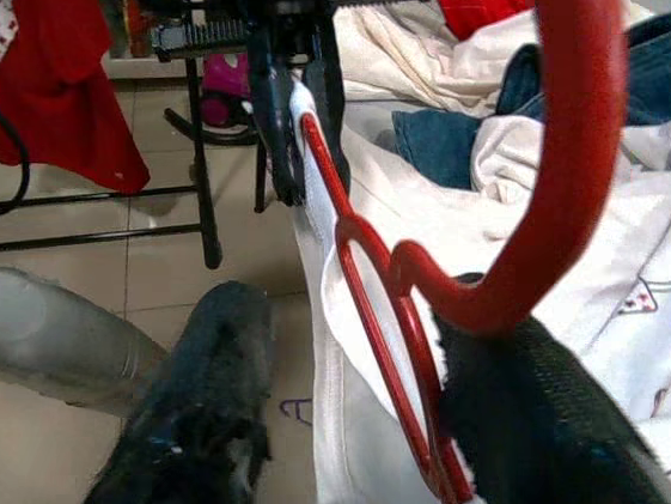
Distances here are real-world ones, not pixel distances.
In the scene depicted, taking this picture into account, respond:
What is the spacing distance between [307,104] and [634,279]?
0.797ft

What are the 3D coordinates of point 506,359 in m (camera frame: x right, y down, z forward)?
(0.024, 0.015, 0.068)

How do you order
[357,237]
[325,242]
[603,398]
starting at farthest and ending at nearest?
[325,242] → [357,237] → [603,398]

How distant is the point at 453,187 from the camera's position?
421 millimetres

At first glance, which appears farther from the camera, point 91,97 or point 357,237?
point 91,97

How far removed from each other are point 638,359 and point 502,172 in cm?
18.0

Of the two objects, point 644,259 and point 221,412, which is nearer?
point 221,412

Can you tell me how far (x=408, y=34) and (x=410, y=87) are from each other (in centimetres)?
10.1

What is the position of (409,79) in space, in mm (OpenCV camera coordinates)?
(78, -180, 501)

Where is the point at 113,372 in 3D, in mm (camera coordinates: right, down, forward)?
(-216, 117, 459)

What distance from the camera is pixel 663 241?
1.007 feet

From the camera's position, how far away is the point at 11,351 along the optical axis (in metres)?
0.375

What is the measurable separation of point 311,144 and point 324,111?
0.029 metres

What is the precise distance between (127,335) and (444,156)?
0.355 metres

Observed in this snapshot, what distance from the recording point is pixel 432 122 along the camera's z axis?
438 millimetres

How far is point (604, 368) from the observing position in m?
0.283

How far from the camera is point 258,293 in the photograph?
106 millimetres

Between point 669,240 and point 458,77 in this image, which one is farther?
point 458,77

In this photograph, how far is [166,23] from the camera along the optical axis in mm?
214

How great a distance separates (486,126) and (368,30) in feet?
0.732

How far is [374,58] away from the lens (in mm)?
503

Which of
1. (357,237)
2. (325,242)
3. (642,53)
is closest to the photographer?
(357,237)

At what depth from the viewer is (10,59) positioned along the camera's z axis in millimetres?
805
